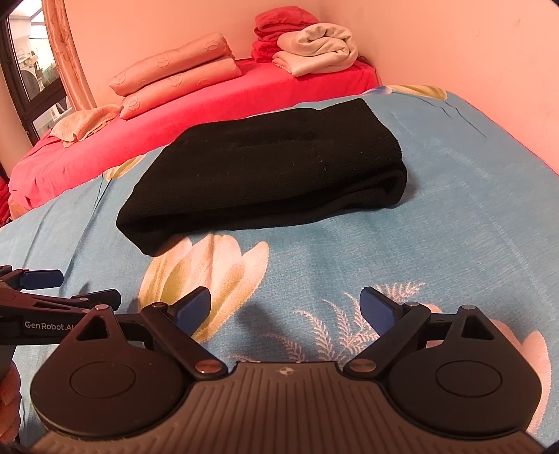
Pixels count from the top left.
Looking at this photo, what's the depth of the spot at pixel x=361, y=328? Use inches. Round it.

roughly 6 inches

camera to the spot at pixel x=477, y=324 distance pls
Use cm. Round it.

roughly 7 centimeters

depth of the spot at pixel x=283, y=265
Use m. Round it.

roughly 0.19 meters

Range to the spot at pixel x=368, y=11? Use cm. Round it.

roughly 67 centimeters

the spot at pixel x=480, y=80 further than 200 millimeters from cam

yep

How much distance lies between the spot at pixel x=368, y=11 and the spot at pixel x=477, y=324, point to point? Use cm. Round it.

roughly 105 centimeters

